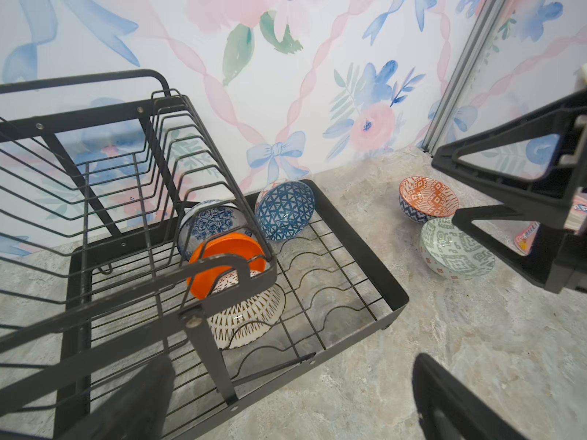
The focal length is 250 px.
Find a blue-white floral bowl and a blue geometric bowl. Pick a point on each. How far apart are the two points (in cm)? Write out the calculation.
Blue-white floral bowl: pixel (219, 219), depth ≈ 43.4 cm
Blue geometric bowl: pixel (287, 204), depth ≈ 48.8 cm
Gap in the image plane ≈ 12.3 cm
Depth gap = 48.8 − 43.4 = 5.4 cm
Total distance = √(gap in the image plane² + depth gap²) = √(12.3² + 5.4²) = 13.4 cm
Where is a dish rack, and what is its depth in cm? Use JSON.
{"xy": [62, 220], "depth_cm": 44.6}
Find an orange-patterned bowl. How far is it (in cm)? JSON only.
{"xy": [427, 197], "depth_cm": 55.6}
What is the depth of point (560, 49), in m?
0.49
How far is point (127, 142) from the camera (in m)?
0.42
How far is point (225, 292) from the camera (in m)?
0.14
